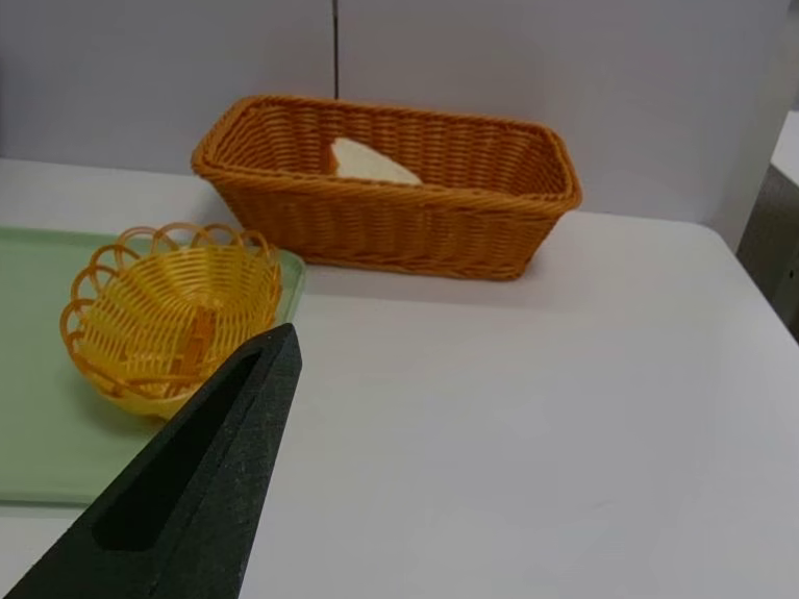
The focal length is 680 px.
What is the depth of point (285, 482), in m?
0.364
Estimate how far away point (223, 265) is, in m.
0.470
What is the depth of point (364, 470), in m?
0.378
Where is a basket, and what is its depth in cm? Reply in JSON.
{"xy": [462, 225], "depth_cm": 51.0}
